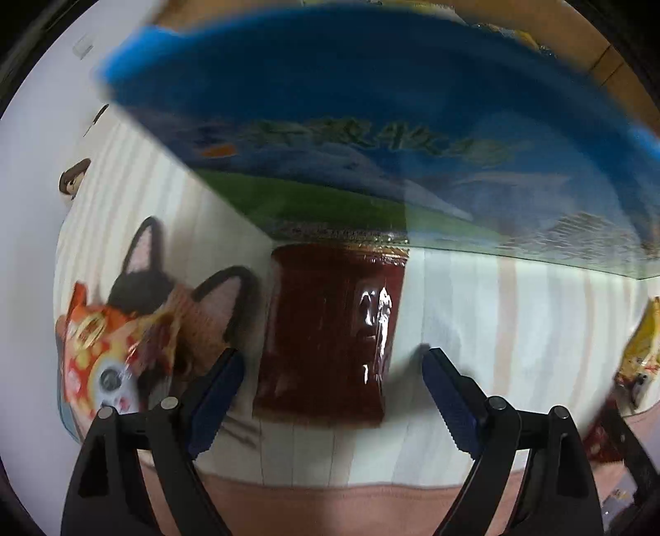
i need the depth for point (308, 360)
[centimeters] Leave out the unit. 11.2
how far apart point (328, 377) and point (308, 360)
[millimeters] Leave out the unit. 12
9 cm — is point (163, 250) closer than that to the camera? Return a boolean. False
